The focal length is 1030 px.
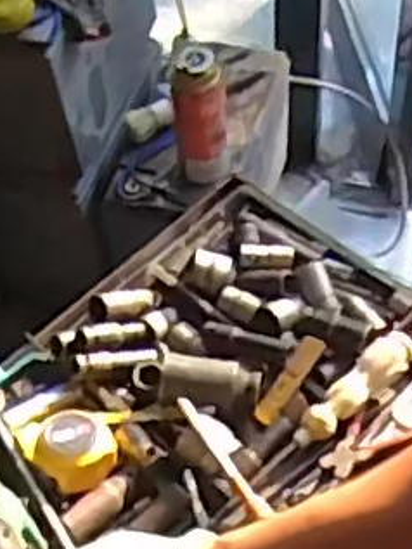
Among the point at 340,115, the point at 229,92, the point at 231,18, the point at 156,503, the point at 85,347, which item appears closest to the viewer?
the point at 156,503

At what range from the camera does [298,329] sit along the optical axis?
861 mm

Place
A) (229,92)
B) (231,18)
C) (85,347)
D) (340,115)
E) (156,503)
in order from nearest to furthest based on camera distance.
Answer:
(156,503) < (85,347) < (229,92) < (340,115) < (231,18)

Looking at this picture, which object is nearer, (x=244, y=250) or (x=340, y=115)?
(x=244, y=250)

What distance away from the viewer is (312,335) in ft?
2.768

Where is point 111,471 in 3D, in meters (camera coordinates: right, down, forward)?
(-0.074, 0.156, 0.808)

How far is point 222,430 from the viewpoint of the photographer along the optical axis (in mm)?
788

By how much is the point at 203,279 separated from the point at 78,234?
0.526m

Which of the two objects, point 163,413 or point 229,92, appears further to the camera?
point 229,92

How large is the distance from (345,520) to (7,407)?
0.422m

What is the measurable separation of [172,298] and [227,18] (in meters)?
1.526

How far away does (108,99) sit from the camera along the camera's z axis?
1.341m

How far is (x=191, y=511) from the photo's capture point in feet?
2.578

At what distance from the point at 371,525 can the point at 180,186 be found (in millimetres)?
925

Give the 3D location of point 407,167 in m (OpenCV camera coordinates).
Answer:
(0.348, -0.185, 1.822)

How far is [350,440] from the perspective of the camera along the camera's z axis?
0.799 meters

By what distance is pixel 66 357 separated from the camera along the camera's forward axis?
852 millimetres

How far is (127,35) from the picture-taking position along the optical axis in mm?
1383

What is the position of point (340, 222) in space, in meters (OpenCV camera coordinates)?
(0.240, -0.092, 1.882)

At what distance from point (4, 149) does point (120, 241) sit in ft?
0.652

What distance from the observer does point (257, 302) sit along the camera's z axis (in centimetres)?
88.1

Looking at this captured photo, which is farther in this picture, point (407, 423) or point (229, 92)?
point (229, 92)

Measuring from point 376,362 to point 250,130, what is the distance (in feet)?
2.088
